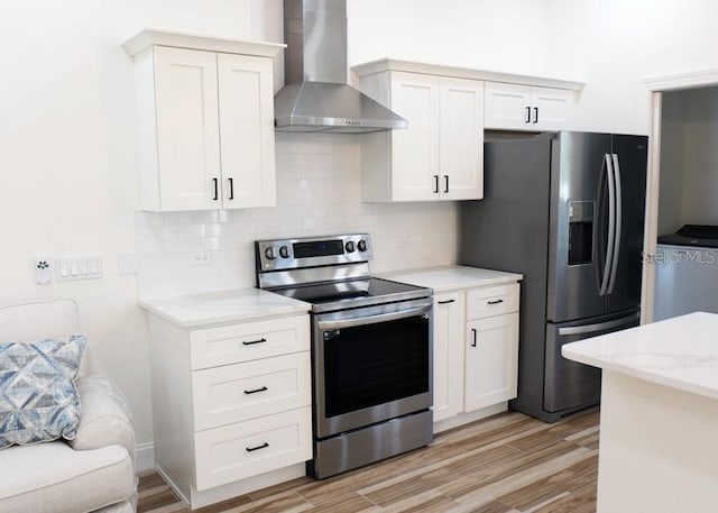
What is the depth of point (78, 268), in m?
3.20
